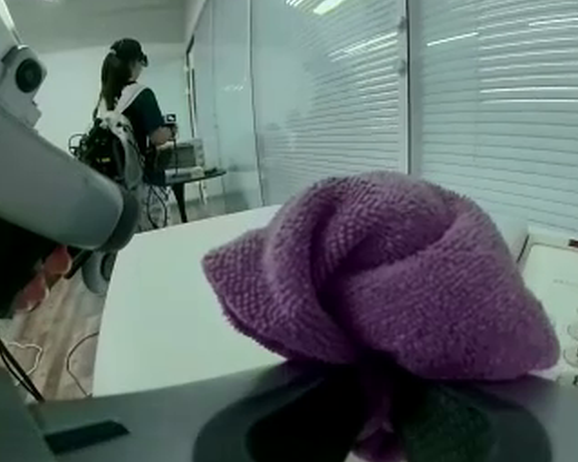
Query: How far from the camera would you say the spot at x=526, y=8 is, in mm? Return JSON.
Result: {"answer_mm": 265}
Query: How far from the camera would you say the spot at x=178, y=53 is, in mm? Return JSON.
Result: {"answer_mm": 3775}
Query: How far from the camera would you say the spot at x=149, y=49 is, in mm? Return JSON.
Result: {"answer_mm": 3584}
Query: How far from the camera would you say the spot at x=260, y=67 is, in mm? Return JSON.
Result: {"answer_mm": 1328}
